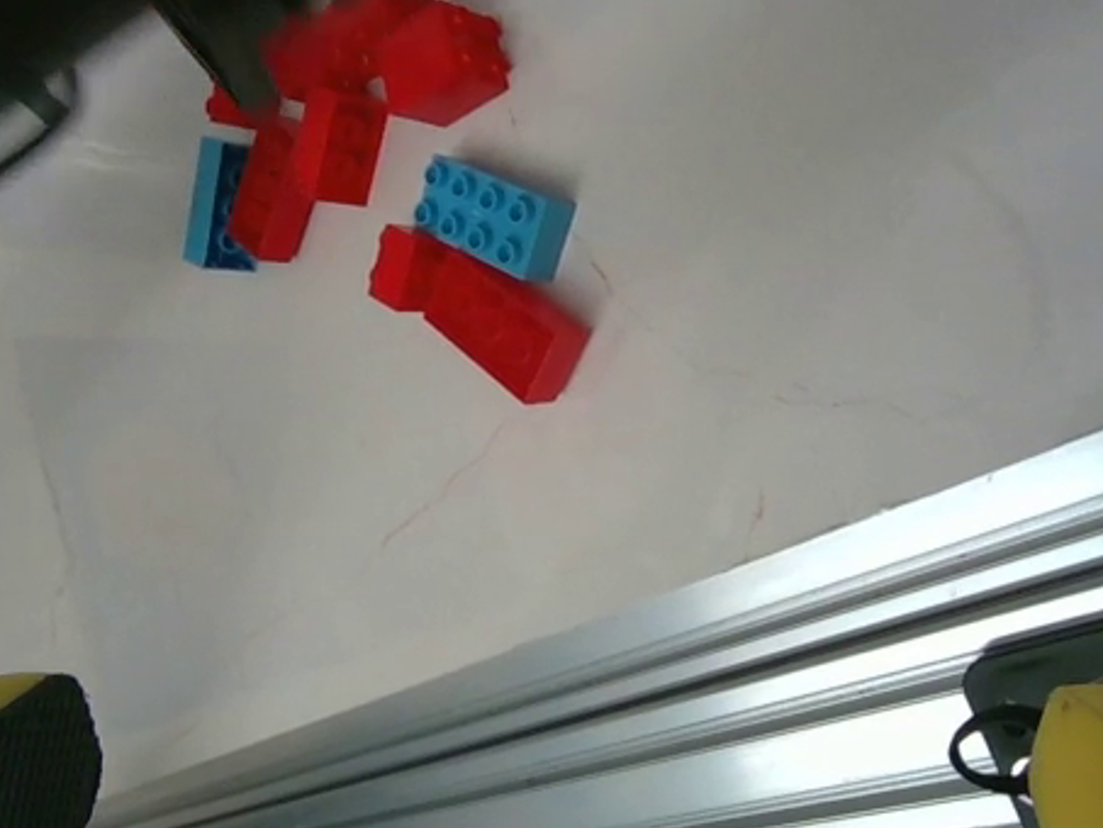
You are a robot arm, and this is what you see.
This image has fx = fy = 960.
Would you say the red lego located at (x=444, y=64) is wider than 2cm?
yes
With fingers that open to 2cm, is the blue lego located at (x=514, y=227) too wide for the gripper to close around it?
yes
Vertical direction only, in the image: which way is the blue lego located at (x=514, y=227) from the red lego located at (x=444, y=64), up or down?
down
